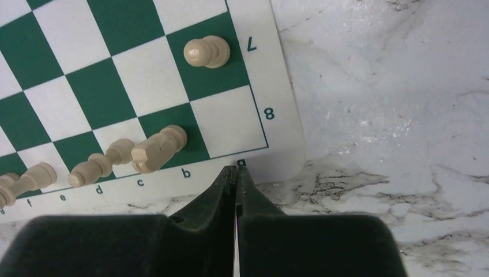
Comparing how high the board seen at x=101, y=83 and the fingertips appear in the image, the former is higher.
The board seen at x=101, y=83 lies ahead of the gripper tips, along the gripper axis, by 0.04 m.
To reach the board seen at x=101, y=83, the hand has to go left.
